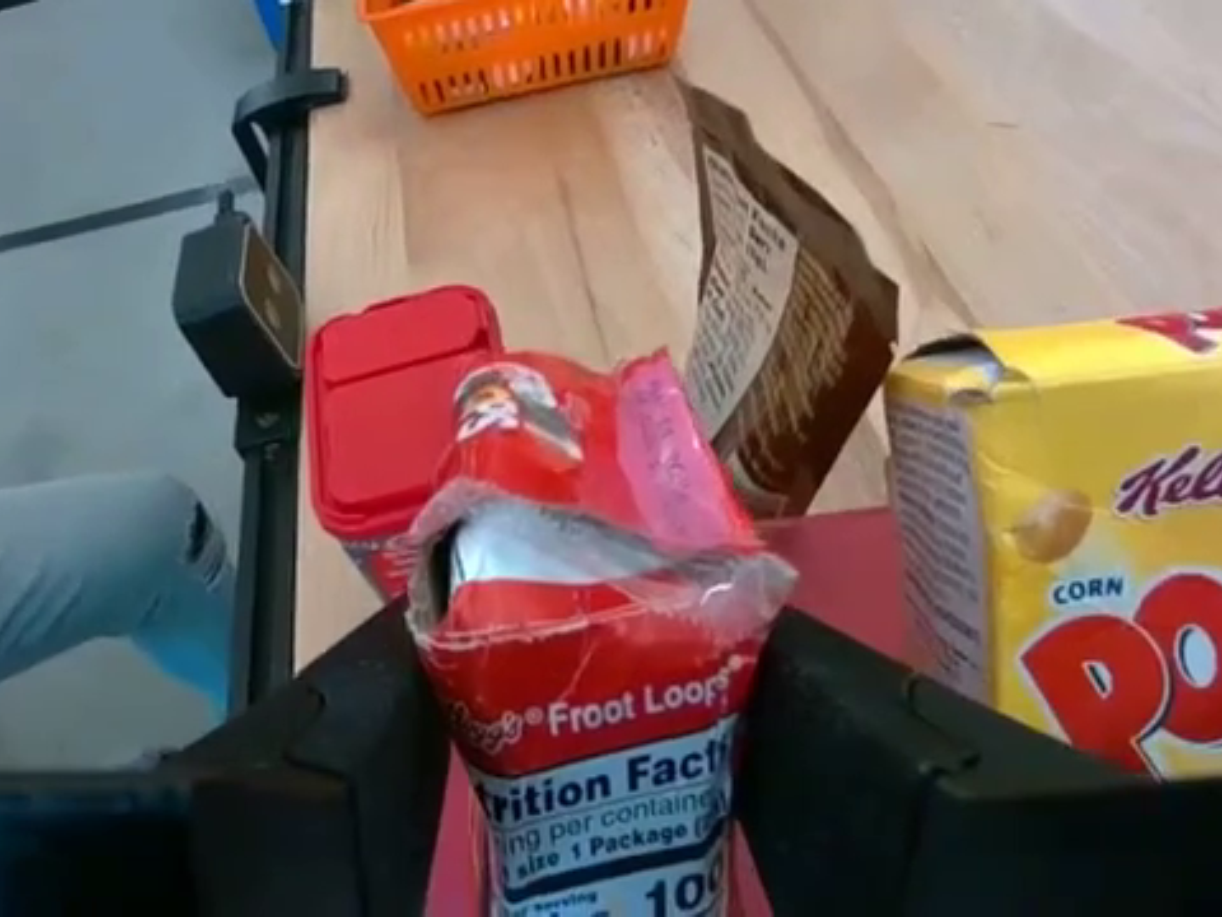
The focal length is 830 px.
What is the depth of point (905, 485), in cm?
13.5
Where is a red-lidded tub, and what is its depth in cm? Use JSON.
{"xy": [400, 408], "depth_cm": 18.4}
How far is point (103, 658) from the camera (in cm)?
112.8
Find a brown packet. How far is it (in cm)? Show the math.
Position in the image: (782, 304)
Edge pixels: (787, 166), (796, 515)
Size in pixels = sqrt((796 - 787)**2 + (515 - 166)**2) = 349 px
True size ~ 6.8 cm
Depth = focal length * true size / size in pixels = 830 * 6.8 / 349 = 16.2 cm
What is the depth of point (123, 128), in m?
2.138
